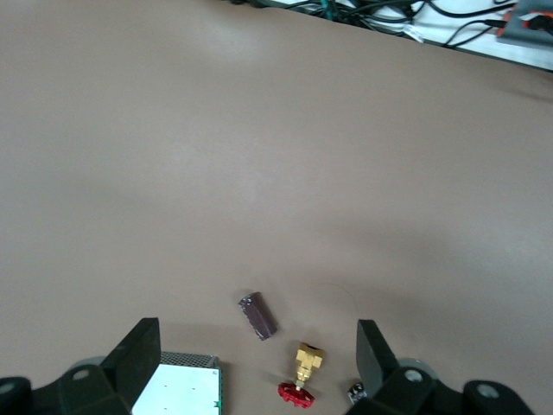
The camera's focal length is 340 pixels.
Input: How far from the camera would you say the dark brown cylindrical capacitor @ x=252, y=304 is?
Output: 46.7cm.
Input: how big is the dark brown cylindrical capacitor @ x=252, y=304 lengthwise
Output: 6.3cm.
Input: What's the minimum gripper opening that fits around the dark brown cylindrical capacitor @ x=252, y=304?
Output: 3.3cm.
